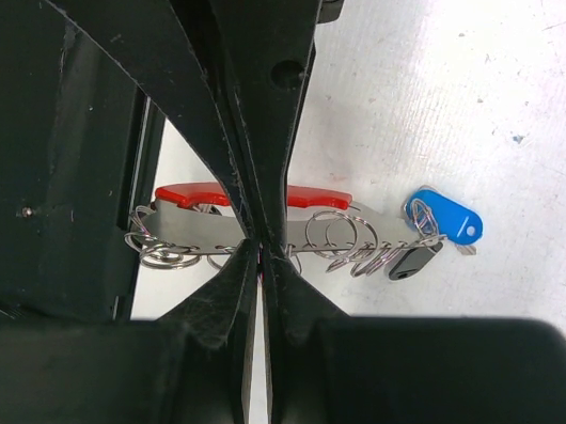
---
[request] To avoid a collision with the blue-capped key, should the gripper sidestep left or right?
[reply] Left
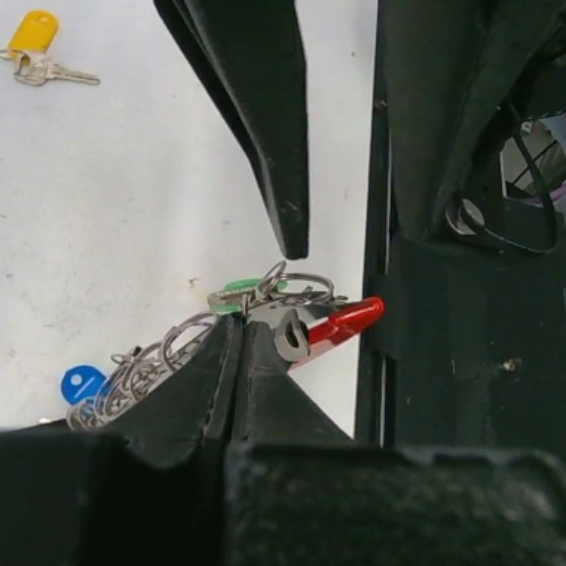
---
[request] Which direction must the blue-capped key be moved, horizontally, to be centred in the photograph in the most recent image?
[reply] Right
